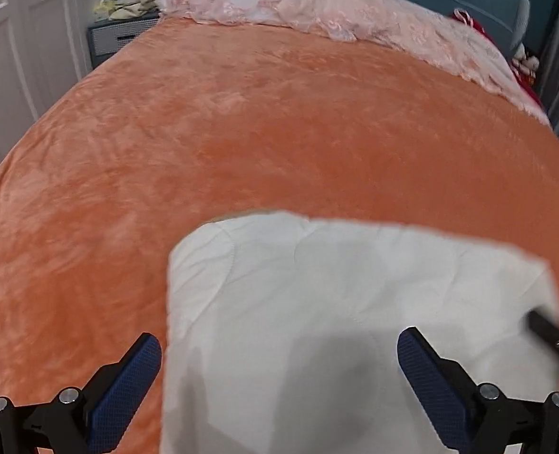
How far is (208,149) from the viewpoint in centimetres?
36.1

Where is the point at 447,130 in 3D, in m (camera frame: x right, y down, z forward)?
(0.343, -0.203, 0.506)

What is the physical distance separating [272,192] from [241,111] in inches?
7.28

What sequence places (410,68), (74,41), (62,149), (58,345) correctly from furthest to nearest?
(74,41)
(410,68)
(62,149)
(58,345)

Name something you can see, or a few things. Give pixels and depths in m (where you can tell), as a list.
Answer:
- crumpled pink blanket (324, 9): 0.814 m
- orange bed cover (229, 127): 0.396 m
- white quilted garment (324, 318)
- small bedside cabinet (116, 34): 1.068 m

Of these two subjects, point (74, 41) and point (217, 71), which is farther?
point (74, 41)

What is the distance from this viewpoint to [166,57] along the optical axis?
57.2cm

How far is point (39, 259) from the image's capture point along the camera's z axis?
227mm

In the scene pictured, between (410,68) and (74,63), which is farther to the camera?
(74,63)

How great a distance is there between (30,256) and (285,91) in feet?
1.54

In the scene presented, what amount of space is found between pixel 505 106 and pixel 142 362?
1.27 metres

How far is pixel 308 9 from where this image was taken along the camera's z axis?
31.77 inches

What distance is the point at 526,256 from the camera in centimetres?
31.9

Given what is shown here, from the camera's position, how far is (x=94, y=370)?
0.590 ft

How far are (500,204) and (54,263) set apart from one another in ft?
2.02

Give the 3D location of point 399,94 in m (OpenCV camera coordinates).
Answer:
(0.268, -0.302, 0.573)

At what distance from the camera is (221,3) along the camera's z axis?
796 mm

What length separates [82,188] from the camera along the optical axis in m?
0.29
